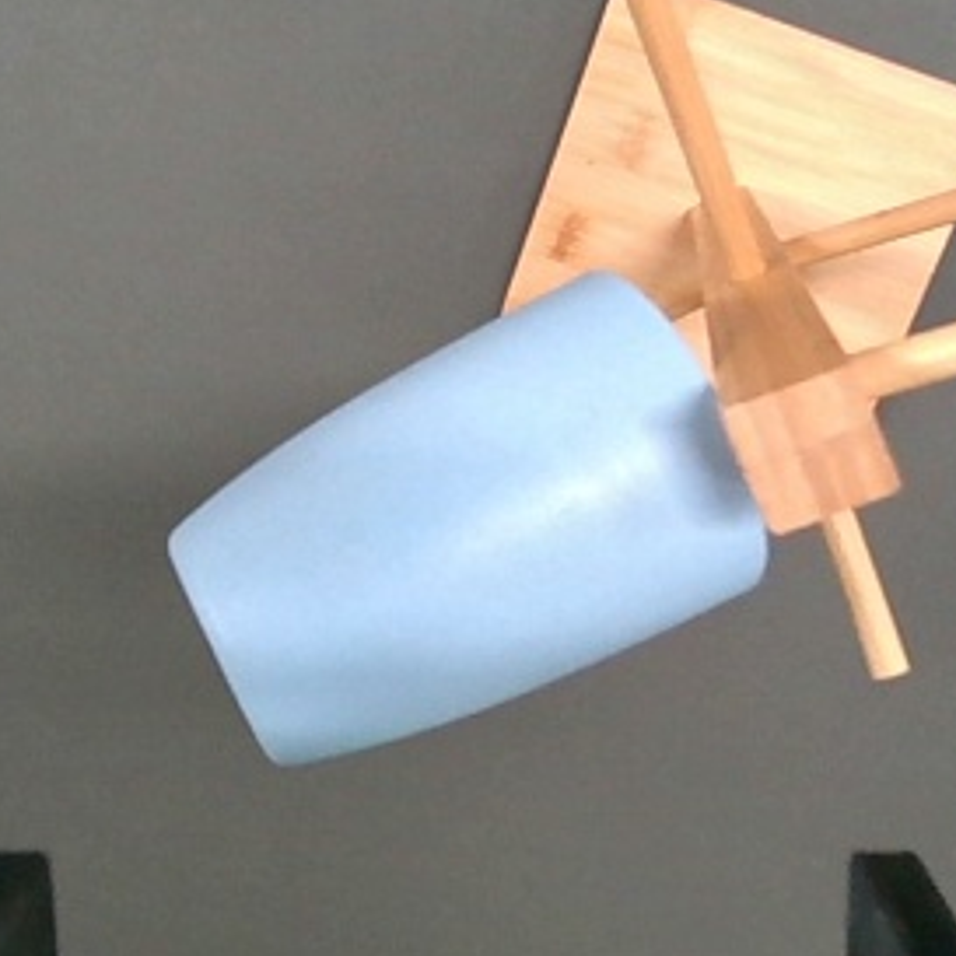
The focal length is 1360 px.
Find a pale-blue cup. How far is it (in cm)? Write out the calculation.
Pixel: (530, 502)
Opposite edges: (393, 380), (545, 684)
Size in pixels = sqrt((545 - 393)^2 + (684 - 380)^2) = 340 px
Real size: about 6.9 cm
Distance = focal length * real size / size in pixels = 1360 * 6.9 / 340 = 27.6 cm
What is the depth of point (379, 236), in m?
0.580
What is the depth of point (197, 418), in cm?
60.8
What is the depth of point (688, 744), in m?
0.620
